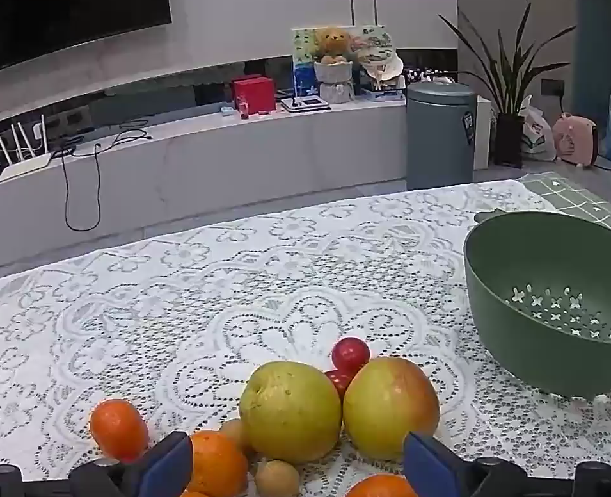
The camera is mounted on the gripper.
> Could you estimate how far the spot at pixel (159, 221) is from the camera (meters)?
1.65
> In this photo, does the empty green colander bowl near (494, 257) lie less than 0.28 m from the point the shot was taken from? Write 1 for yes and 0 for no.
0
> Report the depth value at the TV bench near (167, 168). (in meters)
1.58
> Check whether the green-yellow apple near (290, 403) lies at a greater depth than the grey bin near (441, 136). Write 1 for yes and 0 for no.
0
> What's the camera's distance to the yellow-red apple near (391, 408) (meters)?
0.27
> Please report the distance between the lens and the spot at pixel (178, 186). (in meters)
1.62
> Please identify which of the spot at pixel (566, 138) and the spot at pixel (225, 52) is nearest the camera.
spot at pixel (225, 52)
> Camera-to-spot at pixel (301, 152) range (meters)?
1.70
